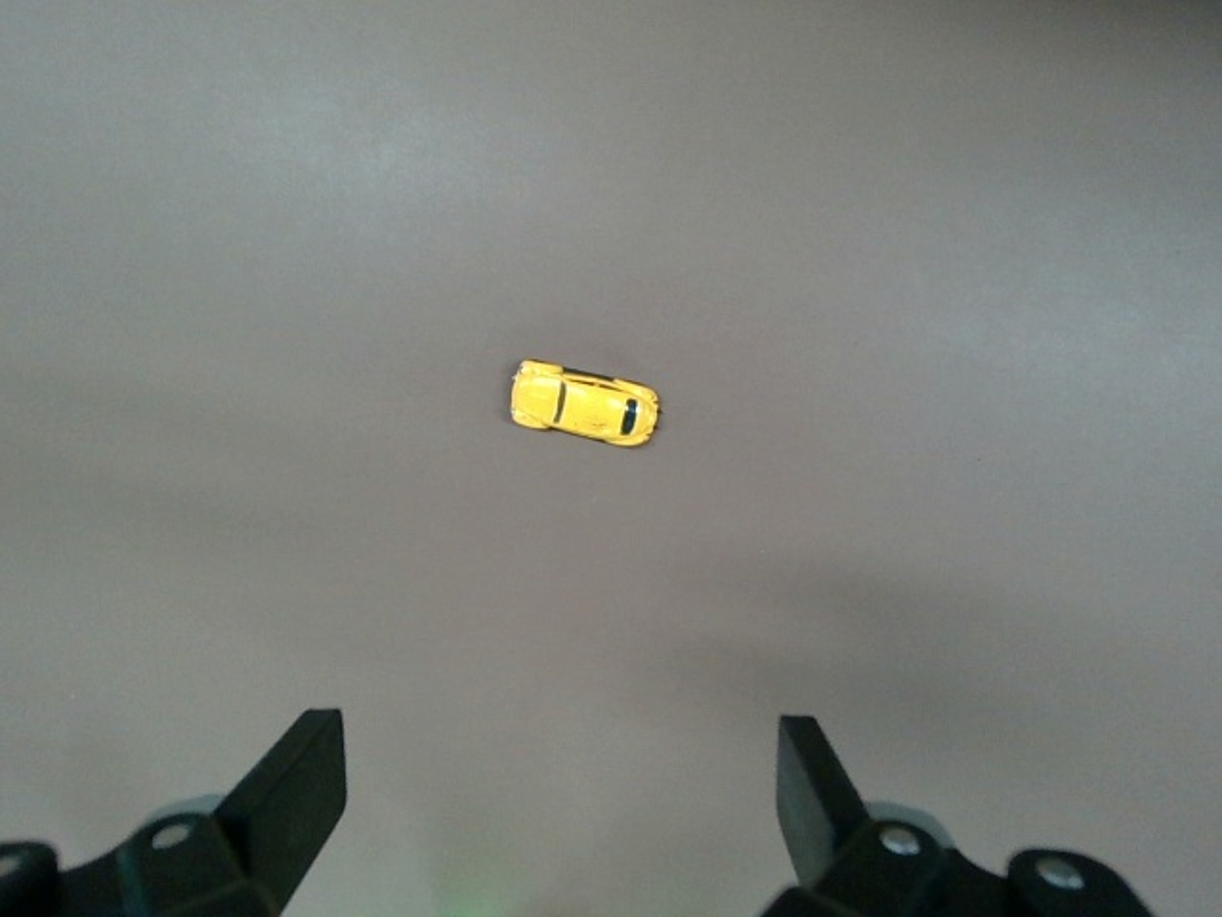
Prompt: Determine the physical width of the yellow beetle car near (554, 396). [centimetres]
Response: 4.3 cm.

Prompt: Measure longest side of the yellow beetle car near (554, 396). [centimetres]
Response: 10.6 cm.

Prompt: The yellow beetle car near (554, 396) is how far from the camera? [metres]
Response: 0.523 m.

